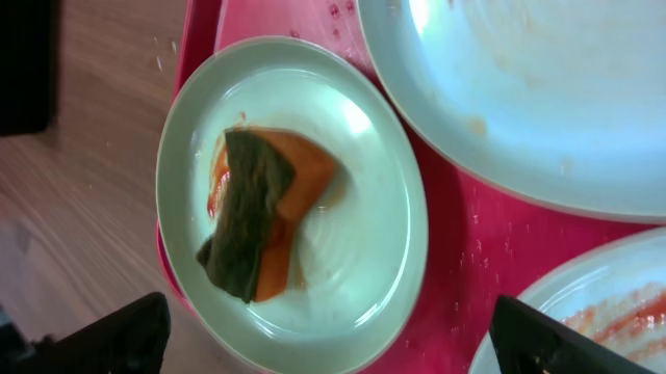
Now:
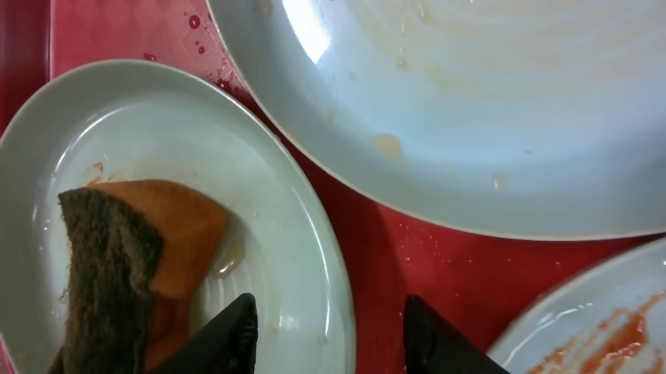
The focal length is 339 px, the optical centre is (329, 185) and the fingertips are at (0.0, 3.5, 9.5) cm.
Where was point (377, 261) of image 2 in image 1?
[451, 216]
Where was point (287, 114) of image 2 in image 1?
[400, 91]
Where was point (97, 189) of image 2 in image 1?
[251, 130]
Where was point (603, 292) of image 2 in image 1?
[637, 265]
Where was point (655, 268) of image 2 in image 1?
out of view
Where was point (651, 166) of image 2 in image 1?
out of view
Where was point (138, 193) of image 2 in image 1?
[278, 137]
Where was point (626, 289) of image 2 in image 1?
[659, 267]
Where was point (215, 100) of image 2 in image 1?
[343, 72]
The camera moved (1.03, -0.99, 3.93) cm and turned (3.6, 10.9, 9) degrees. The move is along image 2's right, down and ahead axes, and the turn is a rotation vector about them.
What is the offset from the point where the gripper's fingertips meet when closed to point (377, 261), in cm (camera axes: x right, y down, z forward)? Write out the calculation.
In image 1: (451, 216)
Lens distortion: small
With the camera's turn undone = (451, 216) rotated by (-3.6, -10.9, -9) degrees = (388, 222)
Parallax in y = 222 - 261 = -39 px
Pixels from centre = 222 - 185 = 37 px
Depth = (focal length * move down - pixels from centre * move ahead) / parallax = (339 * (-0.99) - 37 * 3.93) / (-39) = (-335.61 - 145.41) / (-39) = -481.02 / (-39) = 12.3 cm
Right of the camera = (x - centre x) * depth / focal length = (377 - 329) * 12.3 / 339 = 1.7 cm
Down from the camera = (y - centre y) * depth / focal length = (261 - 185) * 12.3 / 339 = 2.8 cm
Offset = (right, down, depth) - fingertips = (1.7, 2.8, 12.3) - (0.0, 3.5, 9.5) = (1.7, -0.7, 2.8) cm
Between the fingers? no
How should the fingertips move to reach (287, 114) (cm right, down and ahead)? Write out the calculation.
In image 1: (400, 91)
Lens distortion: small
With the camera's turn undone = (400, 91) rotated by (-3.6, -10.9, -9) degrees = (321, 110)
Parallax in x = 321 - 287 = 34 px
Pixels from centre = 321 - 329 = -8 px
Depth = (focal length * move right - pixels from centre * move ahead) / parallax = (339 * 1.03 - (-8) * 3.93) / 34 = (349.17 - (-31.44)) / 34 = 380.61 / 34 = 11.2 cm
Right of the camera = (x - centre x) * depth / focal length = (287 - 329) * 11.2 / 339 = -1.4 cm
Down from the camera = (y - centre y) * depth / focal length = (114 - 185) * 11.2 / 339 = -2.3 cm
Offset = (right, down, depth) - fingertips = (-1.4, -2.3, 11.2) - (0.0, 3.5, 9.5) = (-1.4, -5.8, 1.7) cm
Between the fingers? no
